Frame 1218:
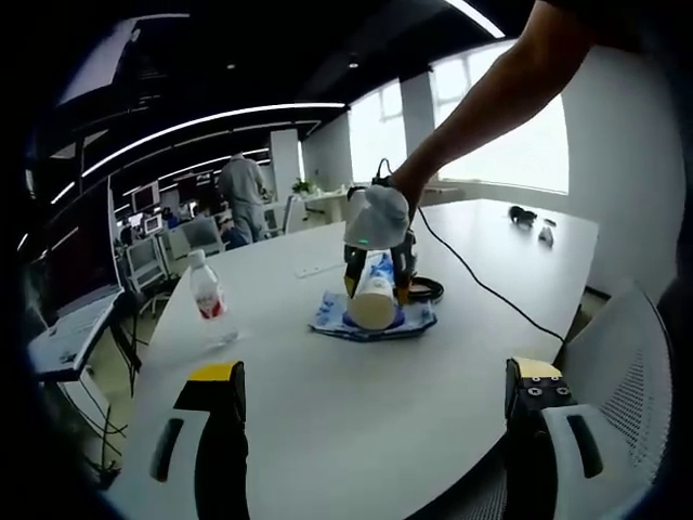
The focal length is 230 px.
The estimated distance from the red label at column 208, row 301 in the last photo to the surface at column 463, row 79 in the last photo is 10.7 feet.
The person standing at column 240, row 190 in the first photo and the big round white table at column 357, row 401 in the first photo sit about 9.0 feet from each other.
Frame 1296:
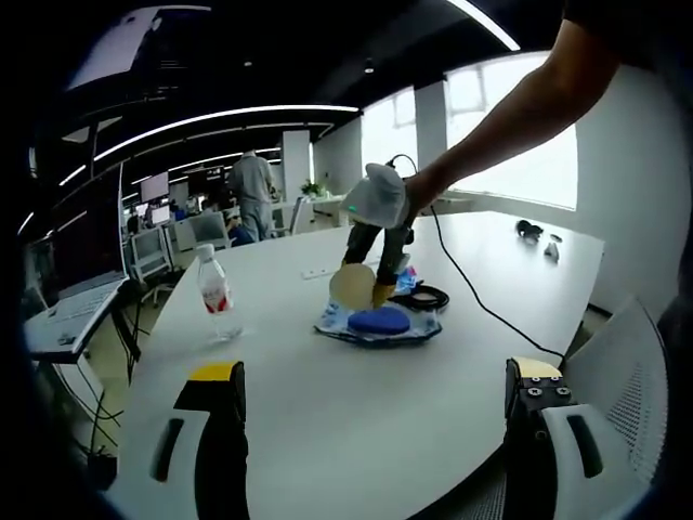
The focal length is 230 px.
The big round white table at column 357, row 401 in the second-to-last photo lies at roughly 0.8 feet from the camera.
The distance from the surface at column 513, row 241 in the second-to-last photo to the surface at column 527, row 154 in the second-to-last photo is 6.2 feet.
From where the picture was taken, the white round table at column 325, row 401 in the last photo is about 0.8 feet away.
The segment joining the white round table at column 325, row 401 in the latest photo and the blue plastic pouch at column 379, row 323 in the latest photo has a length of 0.6 feet.
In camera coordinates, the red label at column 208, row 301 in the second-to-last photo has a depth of 1.0 feet.
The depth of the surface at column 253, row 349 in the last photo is 1.1 feet.
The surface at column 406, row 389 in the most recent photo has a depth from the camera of 0.9 feet.
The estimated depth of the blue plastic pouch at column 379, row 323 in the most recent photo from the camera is 1.3 feet.
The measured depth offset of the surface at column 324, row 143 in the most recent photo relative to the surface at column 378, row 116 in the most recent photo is 7.2 feet.
